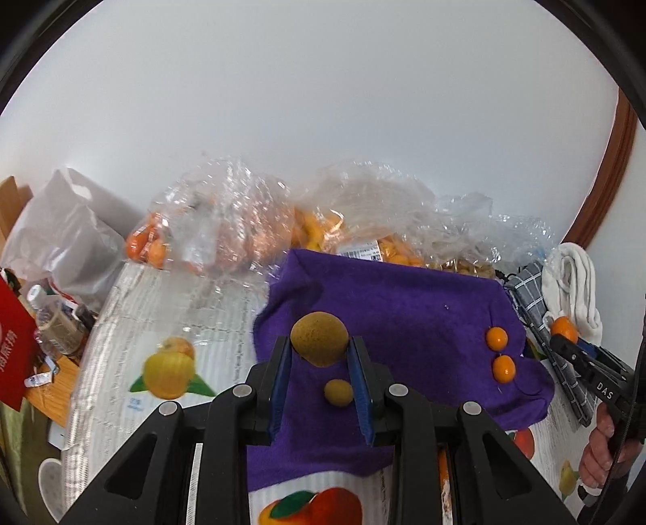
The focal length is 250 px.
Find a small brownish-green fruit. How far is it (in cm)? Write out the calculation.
Position in the image: (319, 336)
Edges: (301, 318), (340, 358)
Apparent size = √((340 − 301)² + (358 − 318)²) = 56 px
True size ≈ 2.7 cm
Depth = focal length × true size ÷ apparent size = 250 × 2.7 ÷ 56 = 12.1 cm
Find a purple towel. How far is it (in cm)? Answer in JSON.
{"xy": [422, 323], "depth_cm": 28.1}
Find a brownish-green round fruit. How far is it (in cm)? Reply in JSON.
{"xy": [339, 394], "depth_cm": 18.8}
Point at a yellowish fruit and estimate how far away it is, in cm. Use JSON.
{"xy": [169, 372], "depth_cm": 18.8}
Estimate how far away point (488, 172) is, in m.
0.33
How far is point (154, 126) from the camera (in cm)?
25.3
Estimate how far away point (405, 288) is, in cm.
30.9
